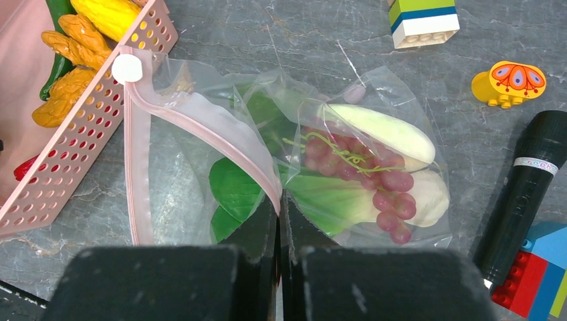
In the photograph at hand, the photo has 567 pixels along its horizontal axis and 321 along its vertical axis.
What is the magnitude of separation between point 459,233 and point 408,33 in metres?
0.236

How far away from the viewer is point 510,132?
345 mm

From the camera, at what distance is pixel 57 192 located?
0.301 m

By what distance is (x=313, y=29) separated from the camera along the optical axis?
356mm

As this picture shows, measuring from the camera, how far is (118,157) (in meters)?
0.335

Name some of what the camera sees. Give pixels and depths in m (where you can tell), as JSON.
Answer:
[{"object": "bok choy", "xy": [374, 130]}, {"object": "black cylinder", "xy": [528, 194], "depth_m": 0.305}, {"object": "zipper", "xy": [215, 142]}, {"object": "zip-top bag", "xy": [167, 180], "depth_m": 0.332}]

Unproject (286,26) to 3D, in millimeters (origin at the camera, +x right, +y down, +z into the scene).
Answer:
(5, -167, 356)

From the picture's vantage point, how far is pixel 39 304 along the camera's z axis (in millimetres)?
317

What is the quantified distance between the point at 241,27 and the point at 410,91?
0.725ft

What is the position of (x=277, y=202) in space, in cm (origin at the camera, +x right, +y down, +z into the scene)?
(-0.2, 1.7, 12.3)

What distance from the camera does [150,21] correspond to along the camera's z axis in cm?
28.1

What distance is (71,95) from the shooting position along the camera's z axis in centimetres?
31.5

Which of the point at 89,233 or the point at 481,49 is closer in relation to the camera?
the point at 89,233

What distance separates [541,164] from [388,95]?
0.174 meters

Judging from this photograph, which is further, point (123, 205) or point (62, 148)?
point (123, 205)

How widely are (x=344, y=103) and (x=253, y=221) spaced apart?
27.2 centimetres

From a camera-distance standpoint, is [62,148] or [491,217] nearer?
[62,148]

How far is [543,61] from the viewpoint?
0.356m
